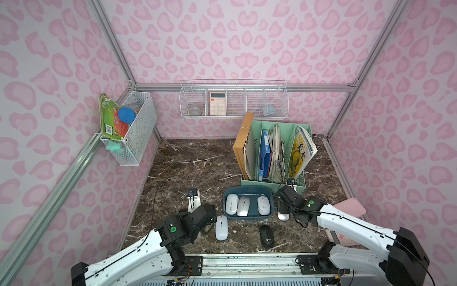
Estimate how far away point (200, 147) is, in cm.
118.3
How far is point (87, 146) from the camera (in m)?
0.662
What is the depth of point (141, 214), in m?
0.899
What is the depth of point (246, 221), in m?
0.868
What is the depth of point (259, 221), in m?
0.869
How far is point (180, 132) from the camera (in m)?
1.235
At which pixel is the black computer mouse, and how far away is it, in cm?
(267, 237), 79.7 cm
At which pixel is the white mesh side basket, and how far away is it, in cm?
(130, 150), 73.7 cm
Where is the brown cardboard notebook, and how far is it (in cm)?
(238, 149), 74.3 cm
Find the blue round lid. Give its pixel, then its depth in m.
(126, 115), 0.761 m
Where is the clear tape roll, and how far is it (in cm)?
(193, 111), 98.6 cm
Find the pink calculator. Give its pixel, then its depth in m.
(217, 103), 0.959 m
